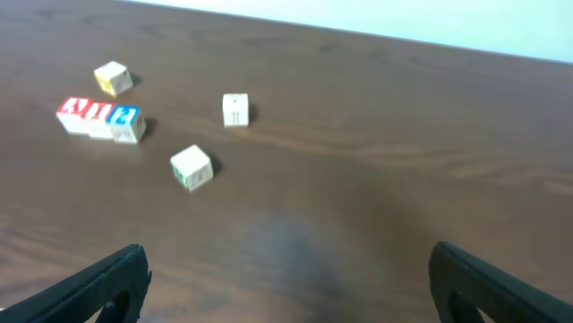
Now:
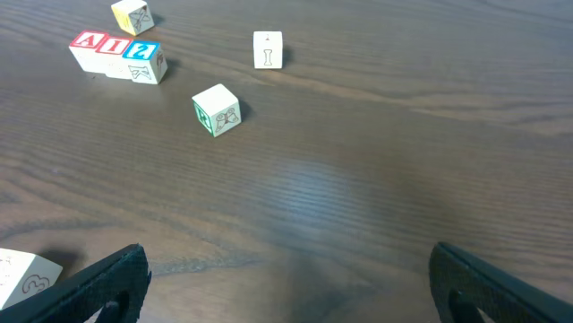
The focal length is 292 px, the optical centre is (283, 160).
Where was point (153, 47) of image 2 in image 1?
[134, 111]
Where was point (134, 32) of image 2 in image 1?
[114, 93]
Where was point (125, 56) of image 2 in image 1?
[109, 121]
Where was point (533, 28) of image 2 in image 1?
[457, 83]
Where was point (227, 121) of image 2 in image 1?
[201, 177]
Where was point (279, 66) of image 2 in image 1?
[246, 124]
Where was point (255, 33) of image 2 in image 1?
[224, 96]
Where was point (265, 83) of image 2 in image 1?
[233, 140]
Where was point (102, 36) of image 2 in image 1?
[86, 101]
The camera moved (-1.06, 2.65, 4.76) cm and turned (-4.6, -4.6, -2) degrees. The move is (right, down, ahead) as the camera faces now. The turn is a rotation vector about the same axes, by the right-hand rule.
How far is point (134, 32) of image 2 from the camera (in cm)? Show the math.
Match in image 1: (114, 93)
Lens distortion: small
Corrected for the turn = (114, 93) rotated by (4.6, 4.6, 2) degrees = (143, 66)
Shift in y = 66 - 32 = 34 px
Pixels from centre = 66 - 160 = -94 px
Depth = (focal length * move down - pixels from centre * move ahead) / shift = (292 * 2.65 - (-94) * 4.76) / 34 = (773.8 - (-447.44)) / 34 = 1221.24 / 34 = 35.9 cm
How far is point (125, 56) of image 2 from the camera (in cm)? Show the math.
Match in image 1: (109, 121)
Lens distortion: small
Corrected for the turn = (109, 121) rotated by (4.6, 4.6, 2) degrees = (139, 94)
Shift in y = 94 - 56 = 38 px
Pixels from centre = 94 - 160 = -66 px
Depth = (focal length * move down - pixels from centre * move ahead) / shift = (292 * 2.65 - (-66) * 4.76) / 38 = (773.8 - (-314.16)) / 38 = 1087.96 / 38 = 28.6 cm
